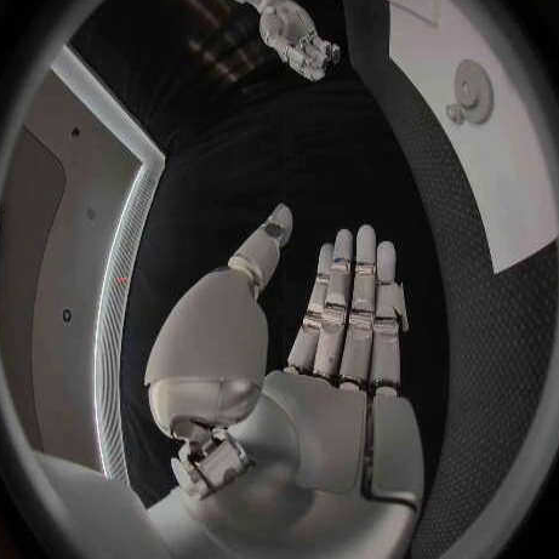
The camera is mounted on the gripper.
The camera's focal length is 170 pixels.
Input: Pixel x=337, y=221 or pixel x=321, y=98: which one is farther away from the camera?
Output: My answer is pixel x=321, y=98.
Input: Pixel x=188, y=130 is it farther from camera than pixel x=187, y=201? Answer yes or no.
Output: Yes
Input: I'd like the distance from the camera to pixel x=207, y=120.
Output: It's roughly 115.3 cm from the lens.
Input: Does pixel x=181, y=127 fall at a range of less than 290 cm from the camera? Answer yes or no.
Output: Yes
